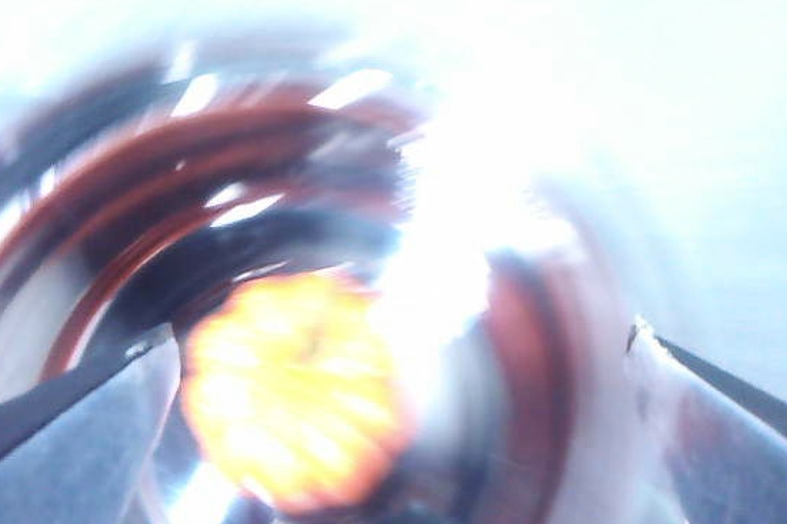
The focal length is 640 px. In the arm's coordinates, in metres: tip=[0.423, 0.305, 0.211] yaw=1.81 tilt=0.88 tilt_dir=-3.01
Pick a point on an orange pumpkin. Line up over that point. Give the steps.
Orange pumpkin: pixel (294, 393)
Spot straight below the gripper: (364, 426)
Offset right in the picture: about -0.024 m
Offset up in the picture: about 0.009 m
Picture right, in the arm's axes = (cos(yaw), sin(yaw)) = (cos(1.81), sin(1.81)) = (-0.237, 0.972)
Picture up, in the arm's axes = (-sin(yaw), cos(yaw)) = (-0.972, -0.237)
Move = offset right * picture right + offset up * picture up = -0.024 * (-0.237, 0.972) + 0.009 * (-0.972, -0.237) = (-0.003, -0.025) m
Target = tip + move = (0.423, 0.305) + (-0.003, -0.025) = (0.420, 0.280) m
Length of the move = sqrt((-0.003)^2 + (-0.025)^2) = 0.025 m
Lined up before moving (within 0.02 m)? 0.025 >= 0.02, so no
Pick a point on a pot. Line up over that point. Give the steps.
Pot: pixel (109, 236)
Spot straight below the gripper: (364, 426)
Offset right in the picture: about -0.102 m
Offset up in the picture: about 0.074 m
Picture right, in the arm's axes = (cos(yaw), sin(yaw)) = (cos(1.81), sin(1.81)) = (-0.237, 0.972)
Picture up, in the arm's axes = (-sin(yaw), cos(yaw)) = (-0.972, -0.237)
Move = offset right * picture right + offset up * picture up = -0.102 * (-0.237, 0.972) + 0.074 * (-0.972, -0.237) = (-0.048, -0.117) m
Target = tip + move = (0.423, 0.305) + (-0.048, -0.117) = (0.375, 0.188) m
Length of the move = sqrt((-0.048)^2 + (-0.117)^2) = 0.126 m
Lined up before moving (within 0.02 m)? 0.126 >= 0.02, so no
